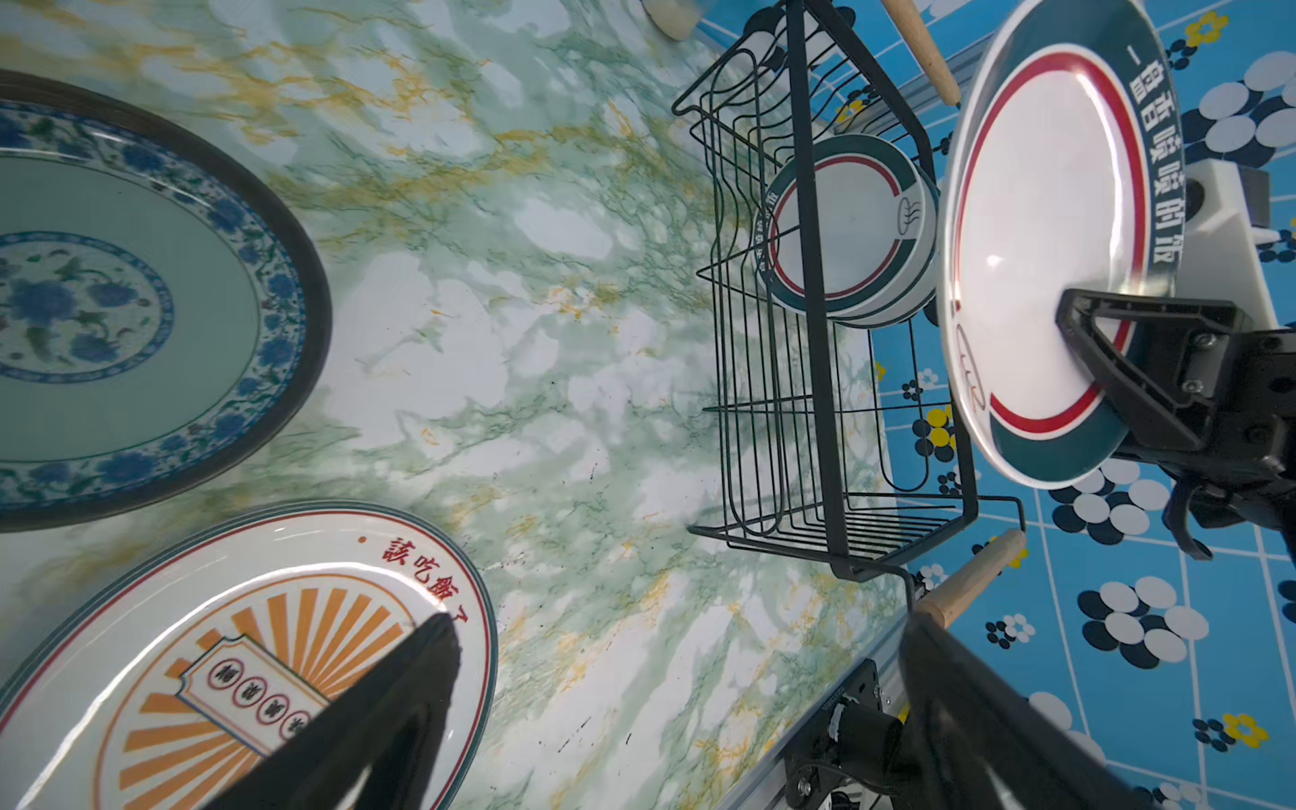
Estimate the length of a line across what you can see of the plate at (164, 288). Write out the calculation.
Real size: about 14.2 cm
Edges: (165, 121), (165, 497)
Size in the image = 497 - 121 = 376 px
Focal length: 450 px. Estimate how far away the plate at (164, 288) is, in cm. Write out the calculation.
Depth = focal length * real size / size in the image = 450 * 14.2 / 376 = 17.0 cm
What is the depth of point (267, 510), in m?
0.208
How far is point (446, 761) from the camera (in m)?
0.245
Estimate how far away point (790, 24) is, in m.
0.345
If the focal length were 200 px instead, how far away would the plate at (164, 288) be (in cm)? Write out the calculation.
Depth = focal length * real size / size in the image = 200 * 14.2 / 376 = 7.6 cm
